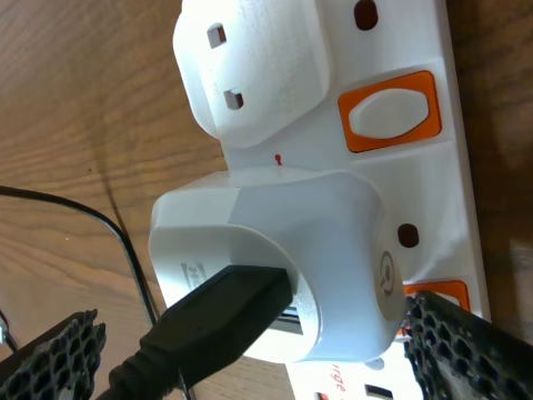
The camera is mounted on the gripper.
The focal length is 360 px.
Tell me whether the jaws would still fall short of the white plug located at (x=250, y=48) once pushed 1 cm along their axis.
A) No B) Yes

B

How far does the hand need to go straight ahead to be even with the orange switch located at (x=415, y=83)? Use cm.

1.6 cm

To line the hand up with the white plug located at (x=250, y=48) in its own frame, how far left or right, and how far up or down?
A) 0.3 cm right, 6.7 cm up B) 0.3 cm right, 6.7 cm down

A

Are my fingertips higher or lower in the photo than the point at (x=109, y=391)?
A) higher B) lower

A

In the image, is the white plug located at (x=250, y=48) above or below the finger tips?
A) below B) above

B

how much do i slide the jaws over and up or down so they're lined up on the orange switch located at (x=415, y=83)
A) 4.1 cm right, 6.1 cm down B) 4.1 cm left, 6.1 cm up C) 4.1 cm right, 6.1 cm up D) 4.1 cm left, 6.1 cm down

C

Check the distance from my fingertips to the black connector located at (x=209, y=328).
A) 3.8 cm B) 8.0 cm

A

